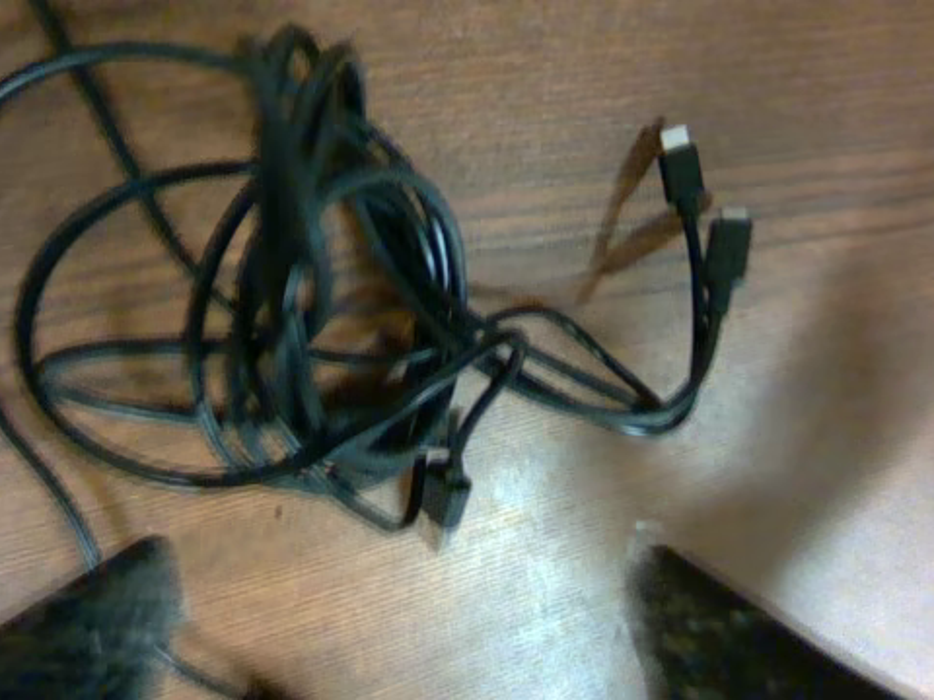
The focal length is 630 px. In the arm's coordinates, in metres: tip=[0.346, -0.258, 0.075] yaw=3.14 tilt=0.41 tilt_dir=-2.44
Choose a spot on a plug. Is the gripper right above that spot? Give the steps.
Plug: pixel (732, 226)
Going straight down, the gripper lands at: (320, 416)
Offset right in the picture ≈ 0.127 m
Offset up in the picture ≈ 0.052 m
Picture right, in the arm's axes = (cos(yaw), sin(yaw)) = (cos(3.14), sin(3.14)) = (-1.000, 0.002)
Picture up, in the arm's axes = (-sin(yaw), cos(yaw)) = (-0.002, -1.000)
Move = offset right · picture right + offset up · picture up = 0.127 · (-1.000, 0.002) + 0.052 · (-0.002, -1.000) = (-0.127, -0.052) m
Goal = tip + move = (0.346, -0.258) + (-0.127, -0.052) = (0.219, -0.310) m
Distance to move = √((-0.127)² + (-0.052)²) = 0.137 m
Lined up (within 0.02 m)? 0.137 ≥ 0.02, so no
